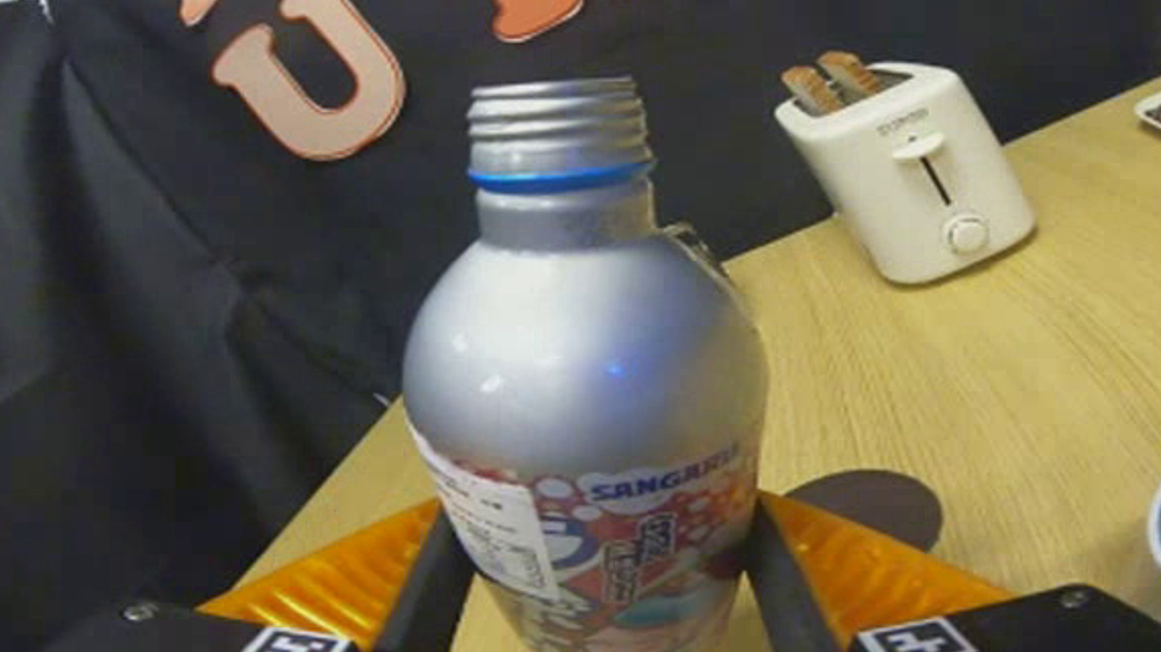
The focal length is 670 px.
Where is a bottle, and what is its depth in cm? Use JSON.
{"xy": [579, 353], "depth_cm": 9.7}
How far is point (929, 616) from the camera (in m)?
0.082
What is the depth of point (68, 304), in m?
1.012
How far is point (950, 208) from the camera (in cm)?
42.9
